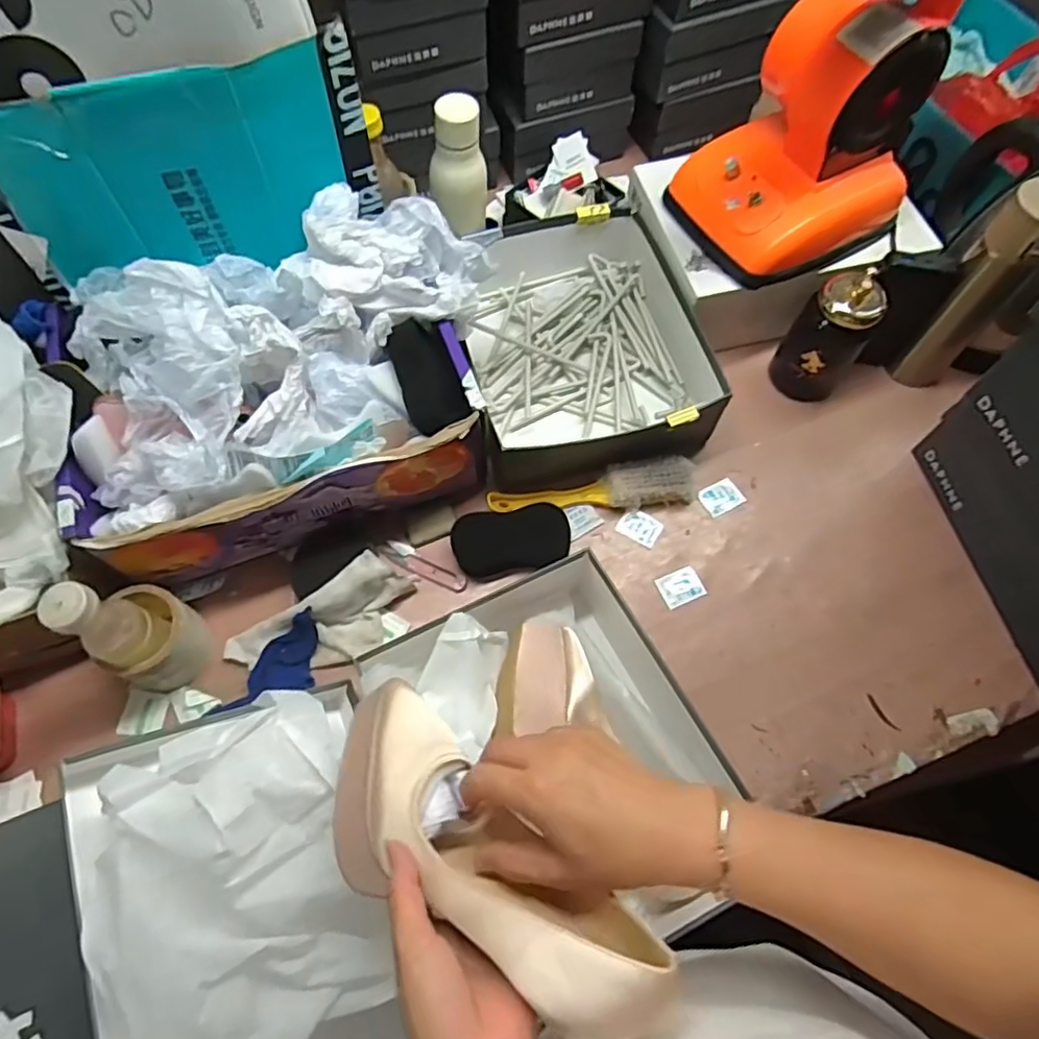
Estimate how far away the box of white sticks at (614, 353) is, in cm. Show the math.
Edges: (574, 221), (574, 486)
True size across the line of sight ≈ 32.1 cm
Size in the image = 486 − 221 = 265 px
Focal length ≈ 650 px
Distance = focal length × true size ÷ size in the image = 650 × 32.1 ÷ 265 = 78.7 cm
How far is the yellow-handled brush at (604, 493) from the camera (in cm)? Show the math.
Edges: (487, 502), (693, 478)
True size across the line of sight ≈ 23.2 cm
Size in the image = √((693 − 487)² + (502 − 478)²) = 207 px
Distance = focal length × true size ÷ size in the image = 650 × 23.2 ÷ 207 = 72.9 cm
